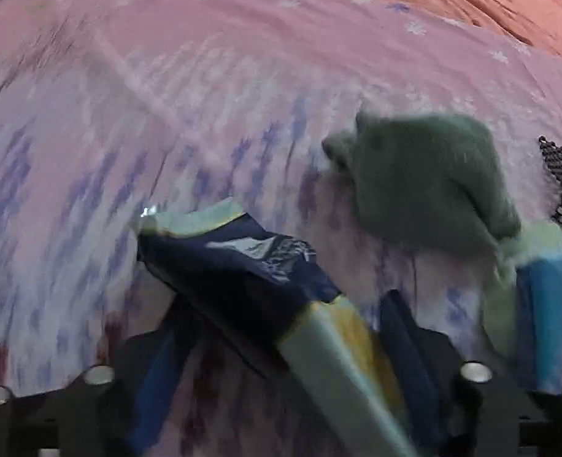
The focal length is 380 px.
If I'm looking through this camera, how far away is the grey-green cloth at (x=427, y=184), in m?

0.12 m

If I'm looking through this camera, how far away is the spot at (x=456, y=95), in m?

0.22 m

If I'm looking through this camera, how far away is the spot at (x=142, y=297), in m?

0.13 m

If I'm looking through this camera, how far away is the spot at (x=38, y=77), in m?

0.21 m

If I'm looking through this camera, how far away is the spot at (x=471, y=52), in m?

0.26 m

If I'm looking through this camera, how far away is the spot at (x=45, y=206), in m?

0.15 m

